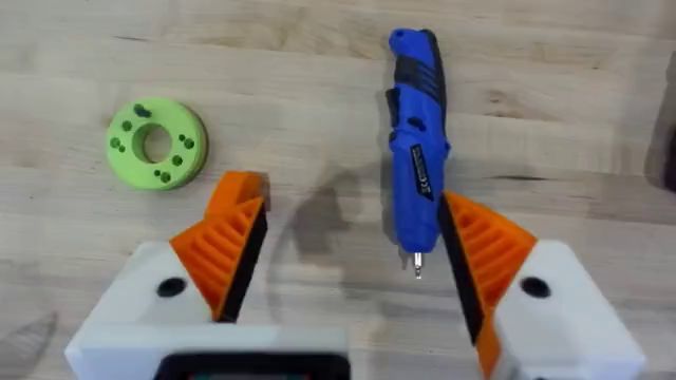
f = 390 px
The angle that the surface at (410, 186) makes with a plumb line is 69°.
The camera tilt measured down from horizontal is 89°.
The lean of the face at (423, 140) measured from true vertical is 83°.
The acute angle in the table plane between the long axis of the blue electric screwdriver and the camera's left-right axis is 87°.
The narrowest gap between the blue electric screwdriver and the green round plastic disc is 17.2 centimetres.
